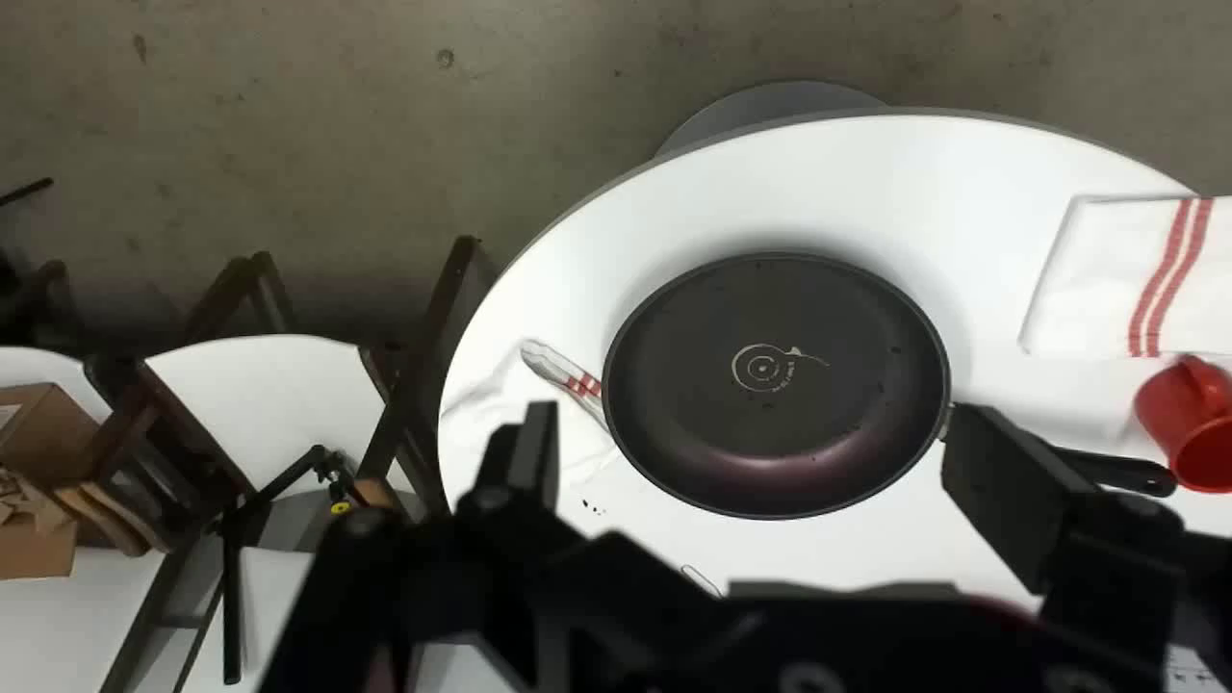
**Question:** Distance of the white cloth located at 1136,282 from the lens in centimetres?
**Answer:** 59.1 centimetres

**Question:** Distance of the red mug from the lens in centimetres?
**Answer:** 61.7 centimetres

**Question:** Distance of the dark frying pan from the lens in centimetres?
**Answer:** 71.1 centimetres

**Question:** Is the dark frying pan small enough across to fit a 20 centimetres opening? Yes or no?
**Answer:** no

